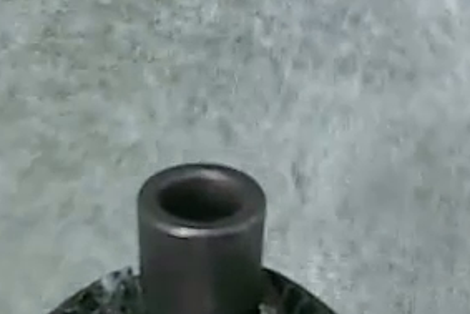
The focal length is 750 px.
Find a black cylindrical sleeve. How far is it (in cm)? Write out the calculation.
Pixel: (200, 284)
Endpoints: (138, 285), (263, 285)
Apparent span = 263 − 138 = 125 px
Real span ≈ 2.0 cm
Distance from the camera = focal length × real span ÷ apparent span = 750 × 2.0 ÷ 125 = 12.0 cm
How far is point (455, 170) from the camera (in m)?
0.212
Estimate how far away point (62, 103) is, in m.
0.205
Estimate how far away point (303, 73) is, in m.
0.208
